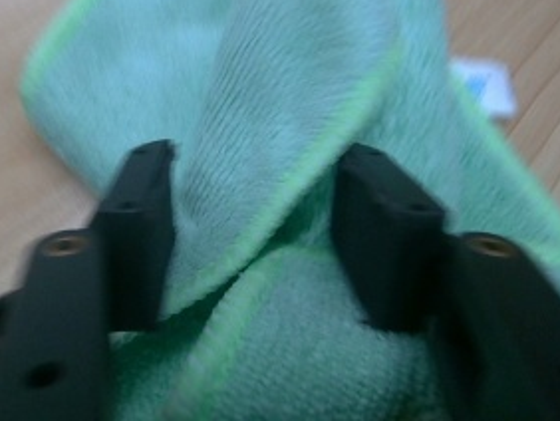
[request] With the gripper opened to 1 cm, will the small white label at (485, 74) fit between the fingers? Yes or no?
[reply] No.
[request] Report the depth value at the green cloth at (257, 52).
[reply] 11.0 cm.
